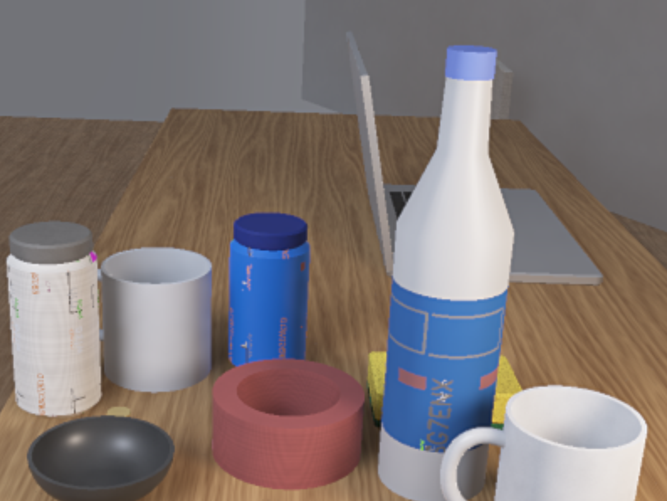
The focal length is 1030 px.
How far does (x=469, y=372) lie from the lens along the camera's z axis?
2.208 ft

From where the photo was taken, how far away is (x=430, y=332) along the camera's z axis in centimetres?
66.4

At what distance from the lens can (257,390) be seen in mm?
777

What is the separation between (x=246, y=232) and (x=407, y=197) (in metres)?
0.566

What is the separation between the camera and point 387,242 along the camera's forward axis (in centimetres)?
110.1

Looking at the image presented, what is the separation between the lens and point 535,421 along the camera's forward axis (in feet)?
2.205

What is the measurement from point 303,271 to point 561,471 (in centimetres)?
31.9

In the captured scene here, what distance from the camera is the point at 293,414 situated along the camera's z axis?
79.3 centimetres

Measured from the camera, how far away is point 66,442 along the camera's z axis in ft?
2.346

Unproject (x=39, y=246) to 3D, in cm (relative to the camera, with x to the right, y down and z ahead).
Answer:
(-21.2, -0.3, 73.6)

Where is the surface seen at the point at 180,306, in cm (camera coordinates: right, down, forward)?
(-12.2, 4.5, 81.9)

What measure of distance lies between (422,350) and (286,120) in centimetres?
124.0

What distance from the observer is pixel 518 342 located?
38.26 inches

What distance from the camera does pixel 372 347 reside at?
943 millimetres

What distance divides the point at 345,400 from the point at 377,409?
66 millimetres

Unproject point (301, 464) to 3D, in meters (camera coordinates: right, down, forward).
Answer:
(-0.022, 0.147, 0.703)
